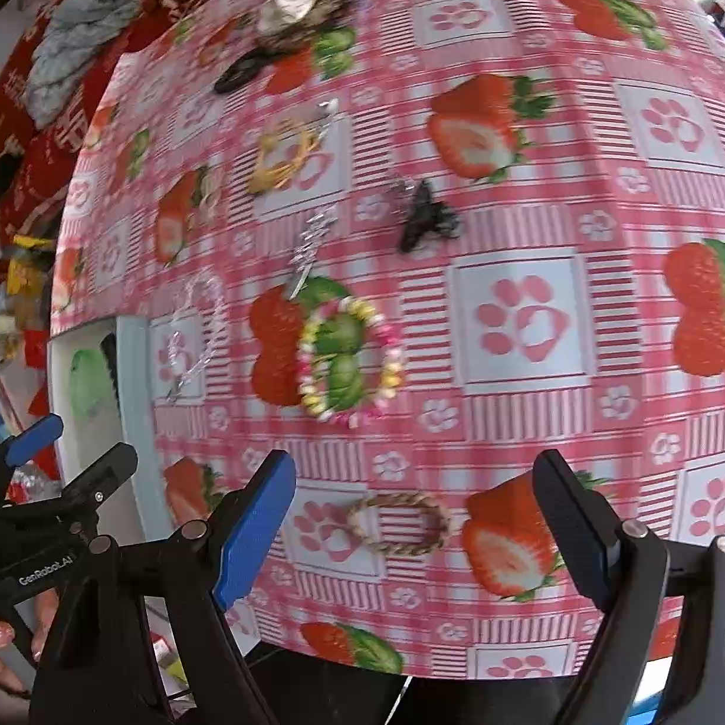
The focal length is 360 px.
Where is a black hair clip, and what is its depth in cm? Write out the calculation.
Pixel: (427, 215)
Opposite edges: (409, 215), (461, 230)
Apparent span = √((461 - 409)² + (230 - 215)²) = 54 px
Actual span ≈ 2.9 cm
Depth = focal length · actual span / apparent span = 360 · 2.9 / 54 = 19.3 cm
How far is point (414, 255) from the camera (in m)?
0.195
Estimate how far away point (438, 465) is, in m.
0.193
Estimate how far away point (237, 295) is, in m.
0.226
